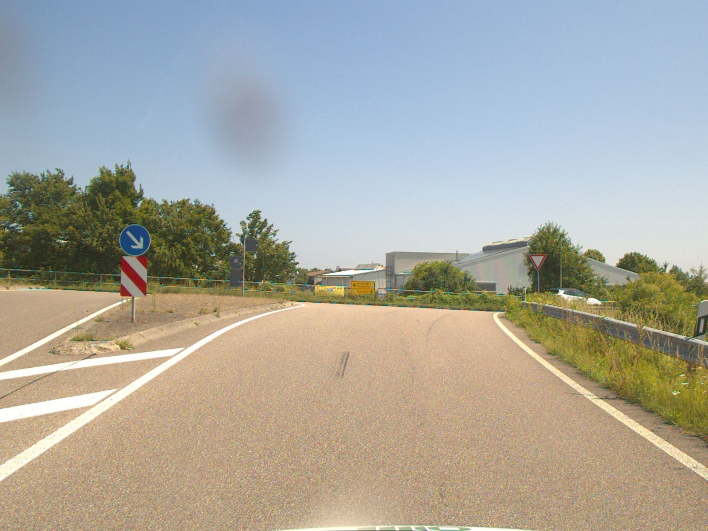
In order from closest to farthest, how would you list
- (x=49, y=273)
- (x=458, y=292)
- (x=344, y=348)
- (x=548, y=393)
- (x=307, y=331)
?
(x=548, y=393) → (x=344, y=348) → (x=307, y=331) → (x=49, y=273) → (x=458, y=292)

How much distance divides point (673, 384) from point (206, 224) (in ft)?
164

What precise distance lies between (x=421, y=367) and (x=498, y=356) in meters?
2.45

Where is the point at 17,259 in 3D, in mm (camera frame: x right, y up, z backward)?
(-24622, 407, -52998)

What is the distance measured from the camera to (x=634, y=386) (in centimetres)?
895

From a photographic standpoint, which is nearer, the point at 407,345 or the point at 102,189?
the point at 407,345

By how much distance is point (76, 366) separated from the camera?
380 inches

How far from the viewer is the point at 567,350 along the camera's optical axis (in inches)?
503

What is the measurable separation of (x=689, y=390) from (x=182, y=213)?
5067 cm

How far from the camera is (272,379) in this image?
9180 mm

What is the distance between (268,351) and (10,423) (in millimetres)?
5364

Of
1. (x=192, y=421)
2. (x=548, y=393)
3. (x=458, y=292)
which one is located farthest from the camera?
(x=458, y=292)

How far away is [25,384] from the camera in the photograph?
8.40 m

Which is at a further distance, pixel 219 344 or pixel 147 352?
pixel 219 344

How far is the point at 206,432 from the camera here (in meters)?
6.50

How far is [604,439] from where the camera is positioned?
6.44m

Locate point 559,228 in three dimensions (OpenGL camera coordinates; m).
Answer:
(16.98, 2.92, -58.46)

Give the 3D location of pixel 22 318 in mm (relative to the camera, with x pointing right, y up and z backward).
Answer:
(-7475, -1138, -16384)

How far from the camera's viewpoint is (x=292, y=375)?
31.4ft

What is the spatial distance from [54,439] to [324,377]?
4039 mm

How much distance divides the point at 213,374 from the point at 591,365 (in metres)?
5.60

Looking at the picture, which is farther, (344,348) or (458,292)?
(458,292)

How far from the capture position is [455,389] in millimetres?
8797
